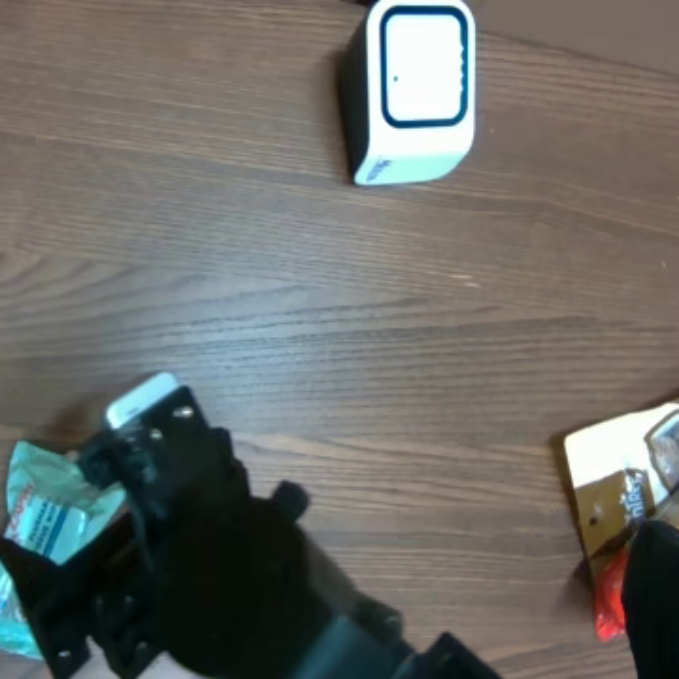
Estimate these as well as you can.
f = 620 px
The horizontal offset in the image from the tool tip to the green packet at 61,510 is 6 inches left.
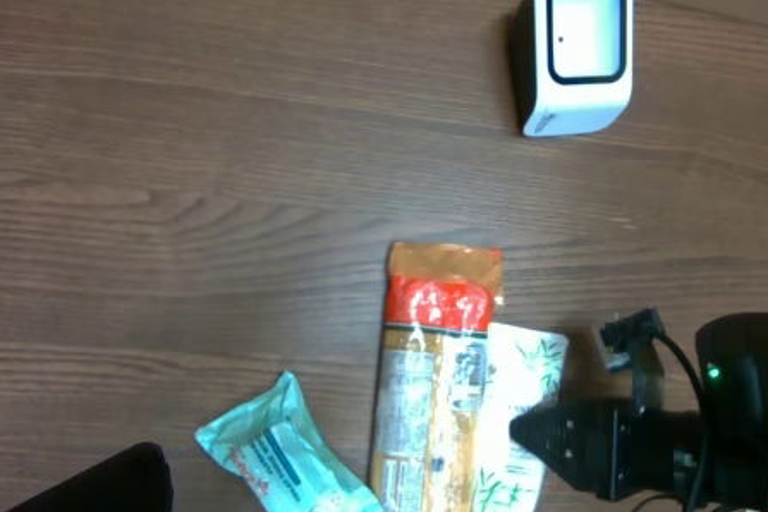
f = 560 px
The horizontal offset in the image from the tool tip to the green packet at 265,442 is 5 inches left.
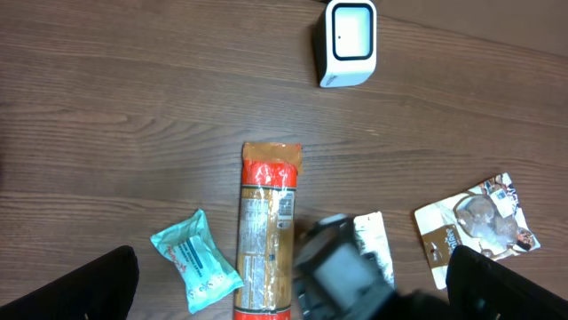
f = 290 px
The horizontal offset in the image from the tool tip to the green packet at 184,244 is 6 inches left.
